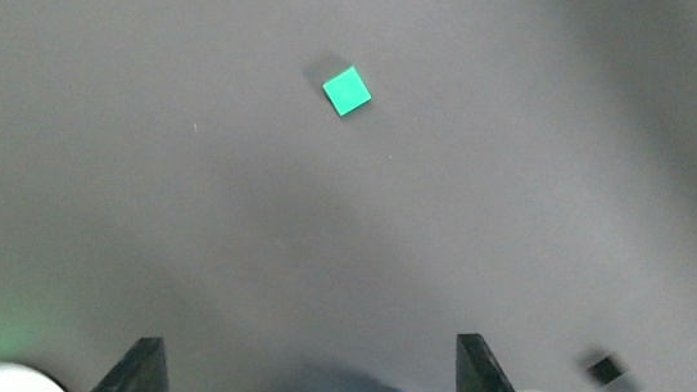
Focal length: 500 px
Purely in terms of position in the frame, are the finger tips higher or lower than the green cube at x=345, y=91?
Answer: lower
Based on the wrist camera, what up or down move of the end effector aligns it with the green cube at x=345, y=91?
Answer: up: 12.2 cm
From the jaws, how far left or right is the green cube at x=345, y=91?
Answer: right: 1.1 cm
